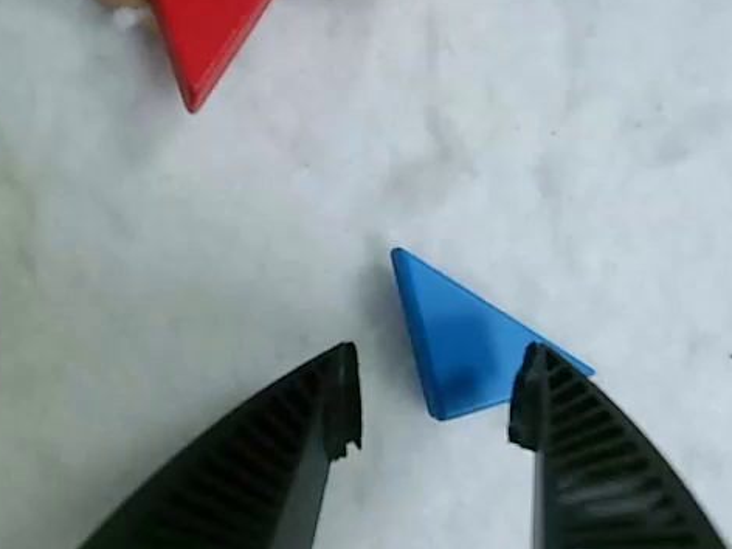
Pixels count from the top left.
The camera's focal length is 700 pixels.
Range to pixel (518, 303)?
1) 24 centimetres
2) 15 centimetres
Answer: 2) 15 centimetres
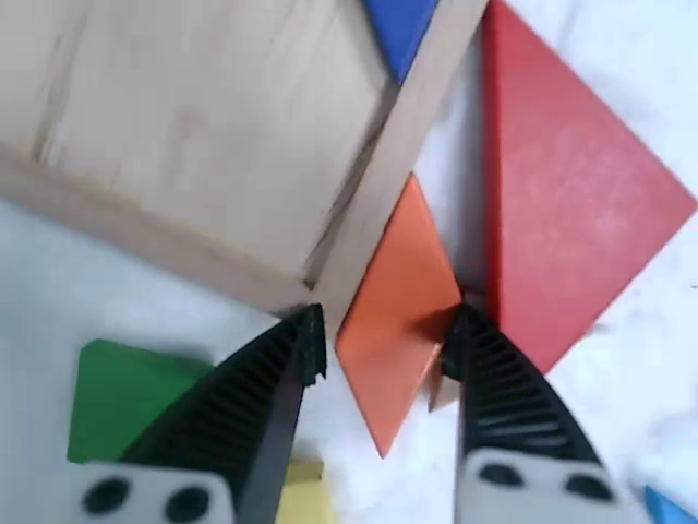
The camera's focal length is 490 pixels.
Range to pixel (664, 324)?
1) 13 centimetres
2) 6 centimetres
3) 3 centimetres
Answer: 1) 13 centimetres
